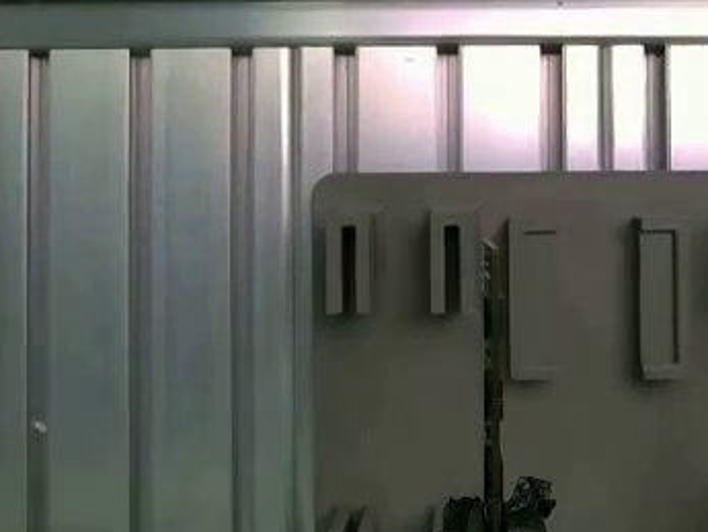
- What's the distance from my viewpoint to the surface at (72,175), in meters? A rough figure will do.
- About 0.32 m
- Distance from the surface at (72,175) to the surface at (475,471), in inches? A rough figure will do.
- About 7 in
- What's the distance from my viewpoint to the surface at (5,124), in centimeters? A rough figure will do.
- About 32 cm
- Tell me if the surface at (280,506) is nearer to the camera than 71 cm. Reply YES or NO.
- YES
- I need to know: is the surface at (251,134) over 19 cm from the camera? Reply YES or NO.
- YES
